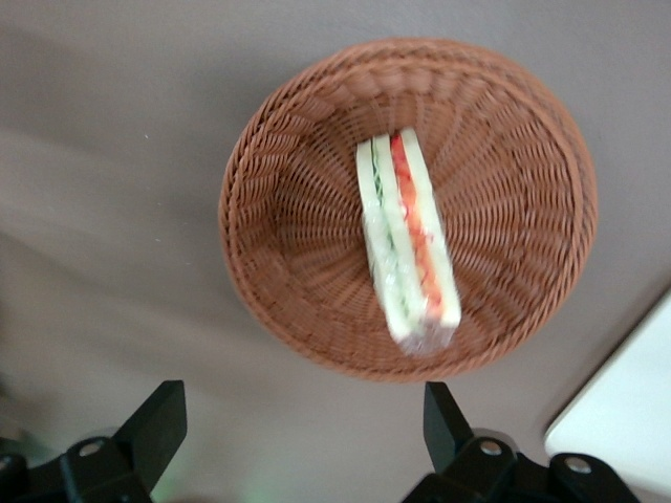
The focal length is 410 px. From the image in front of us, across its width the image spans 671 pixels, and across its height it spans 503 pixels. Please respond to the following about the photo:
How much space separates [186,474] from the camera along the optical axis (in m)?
0.556

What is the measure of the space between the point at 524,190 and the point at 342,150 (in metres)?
0.156

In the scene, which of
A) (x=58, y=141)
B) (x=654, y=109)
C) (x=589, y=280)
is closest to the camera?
(x=654, y=109)

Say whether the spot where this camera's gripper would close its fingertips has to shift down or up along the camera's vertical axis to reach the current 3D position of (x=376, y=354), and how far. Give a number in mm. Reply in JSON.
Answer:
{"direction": "down", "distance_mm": 42}

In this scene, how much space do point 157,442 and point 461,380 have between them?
15.21 inches

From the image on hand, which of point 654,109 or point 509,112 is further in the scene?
point 654,109

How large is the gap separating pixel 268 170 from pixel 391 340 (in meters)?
0.199

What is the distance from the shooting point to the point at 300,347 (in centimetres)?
37.3

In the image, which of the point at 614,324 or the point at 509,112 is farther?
the point at 614,324

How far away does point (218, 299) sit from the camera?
420 millimetres

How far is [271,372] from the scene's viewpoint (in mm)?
462

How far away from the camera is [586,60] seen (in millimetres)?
301

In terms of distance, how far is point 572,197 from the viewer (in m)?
0.300

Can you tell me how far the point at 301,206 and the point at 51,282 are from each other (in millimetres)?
284

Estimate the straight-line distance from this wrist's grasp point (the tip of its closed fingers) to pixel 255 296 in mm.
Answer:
205

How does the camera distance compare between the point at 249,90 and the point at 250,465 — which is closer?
the point at 249,90

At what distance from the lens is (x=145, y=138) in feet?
1.142

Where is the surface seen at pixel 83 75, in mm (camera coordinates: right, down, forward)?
(-207, -147, 327)

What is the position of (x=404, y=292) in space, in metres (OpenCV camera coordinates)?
(0.044, 0.024, 0.271)

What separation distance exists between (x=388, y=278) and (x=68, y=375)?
43.1 centimetres

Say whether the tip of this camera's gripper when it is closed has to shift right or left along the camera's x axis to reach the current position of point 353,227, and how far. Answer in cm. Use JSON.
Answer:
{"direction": "right", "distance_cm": 2.6}

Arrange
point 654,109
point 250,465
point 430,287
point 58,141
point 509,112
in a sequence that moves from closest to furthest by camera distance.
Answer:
1. point 430,287
2. point 509,112
3. point 654,109
4. point 58,141
5. point 250,465

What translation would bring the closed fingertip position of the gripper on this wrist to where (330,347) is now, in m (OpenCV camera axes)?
(0.005, 0.033, 0.221)

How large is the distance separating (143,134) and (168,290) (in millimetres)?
157

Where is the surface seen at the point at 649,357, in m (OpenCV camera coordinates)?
(0.320, 0.104, 0.416)

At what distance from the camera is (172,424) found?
0.450 ft

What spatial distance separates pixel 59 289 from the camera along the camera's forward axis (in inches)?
16.79
